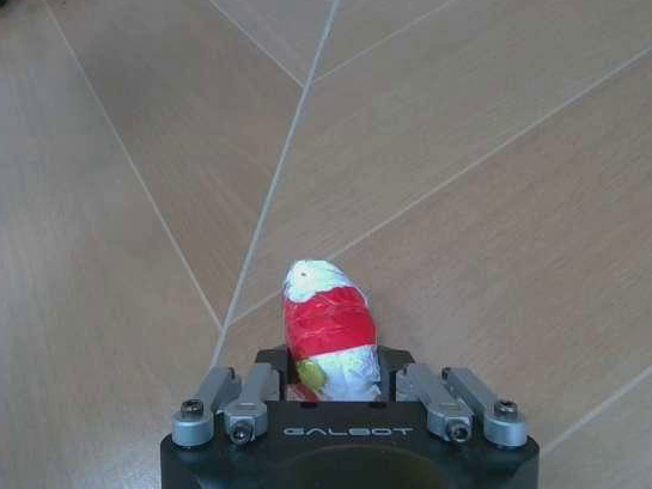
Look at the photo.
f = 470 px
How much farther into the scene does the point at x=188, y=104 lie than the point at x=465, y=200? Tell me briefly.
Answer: The front-to-back separation from the point at x=465, y=200 back to the point at x=188, y=104 is 3.5 inches.
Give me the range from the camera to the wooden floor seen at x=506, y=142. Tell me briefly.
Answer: The depth of the wooden floor seen at x=506, y=142 is 11.0 inches.
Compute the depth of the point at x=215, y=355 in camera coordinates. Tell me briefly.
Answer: The point at x=215, y=355 lies at roughly 9.6 inches from the camera.
